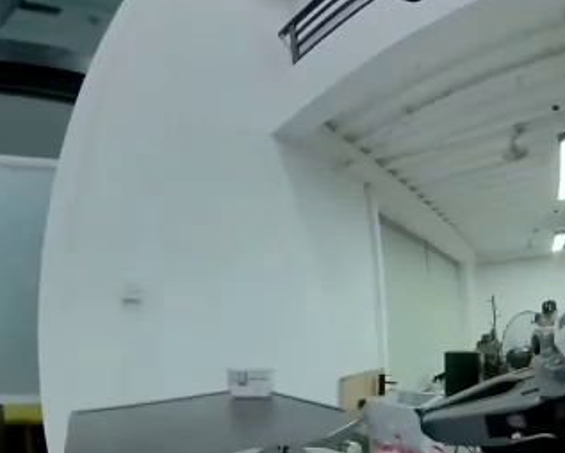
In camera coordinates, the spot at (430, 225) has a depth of 3.29 metres.
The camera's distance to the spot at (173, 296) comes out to 1.14 metres.
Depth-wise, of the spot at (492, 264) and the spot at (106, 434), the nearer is the spot at (106, 434).
